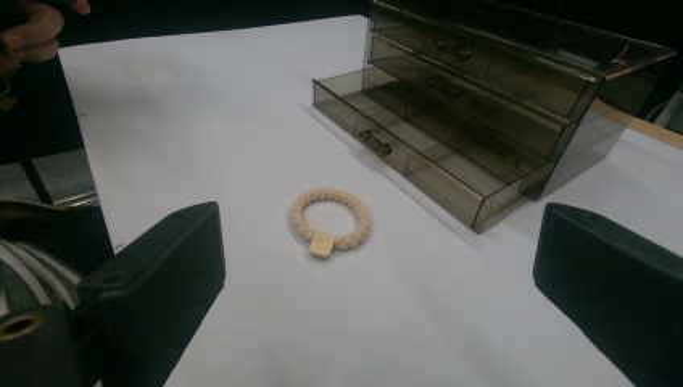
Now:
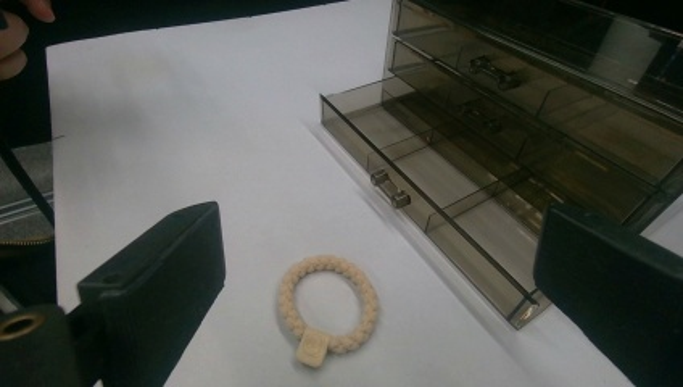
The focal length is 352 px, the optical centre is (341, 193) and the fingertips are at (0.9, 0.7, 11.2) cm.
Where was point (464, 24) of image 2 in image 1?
[427, 16]
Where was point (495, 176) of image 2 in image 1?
[458, 133]
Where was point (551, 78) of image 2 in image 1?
[491, 47]
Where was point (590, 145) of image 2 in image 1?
[521, 97]
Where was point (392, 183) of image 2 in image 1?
[376, 139]
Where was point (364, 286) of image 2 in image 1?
[358, 206]
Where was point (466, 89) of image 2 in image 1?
[430, 67]
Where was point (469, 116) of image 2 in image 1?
[434, 87]
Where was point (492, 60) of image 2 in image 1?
[448, 40]
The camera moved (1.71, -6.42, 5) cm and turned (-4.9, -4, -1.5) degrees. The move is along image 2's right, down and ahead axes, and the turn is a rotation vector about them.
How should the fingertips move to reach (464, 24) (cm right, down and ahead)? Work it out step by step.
Same point in image 1: (427, 16)
Lens distortion: small
Without the rotation = (427, 16) rotated by (4.9, 4, 1.5) degrees = (464, -25)
Shift in y = -25 - 24 = -49 px
Pixels from centre = -25 - 193 = -218 px
Depth = (focal length * move down - pixels from centre * move ahead) / shift = (352 * (-6.42) - (-218) * 5) / (-49) = (-2259.84 - (-1090)) / (-49) = -1169.84 / (-49) = 23.9 cm
Right of the camera: about 8.5 cm
Down from the camera: about -11.5 cm
Offset = (right, down, depth) - fingertips = (8.5, -11.5, 23.9) - (0.9, 0.7, 11.2) = (7.6, -12.2, 12.7) cm
Would closing now pinch that exact spot? no
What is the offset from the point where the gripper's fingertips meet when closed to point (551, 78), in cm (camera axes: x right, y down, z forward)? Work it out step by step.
Same point in image 1: (491, 47)
Lens distortion: small
Without the rotation = (491, 47) rotated by (4.9, 4, 1.5) degrees = (532, 9)
Shift in y = 9 - 78 = -69 px
Pixels from centre = 9 - 193 = -184 px
Depth = (focal length * move down - pixels from centre * move ahead) / shift = (352 * (-6.42) - (-184) * 5) / (-69) = (-2259.84 - (-920)) / (-69) = -1339.84 / (-69) = 19.4 cm
Right of the camera = (x - centre x) * depth / focal length = (551 - 341) * 19.4 / 352 = 11.6 cm
Down from the camera = (y - centre y) * depth / focal length = (78 - 193) * 19.4 / 352 = -6.3 cm
Offset = (right, down, depth) - fingertips = (11.6, -6.3, 19.4) - (0.9, 0.7, 11.2) = (10.7, -7.0, 8.2) cm
Would closing now pinch that exact spot? no
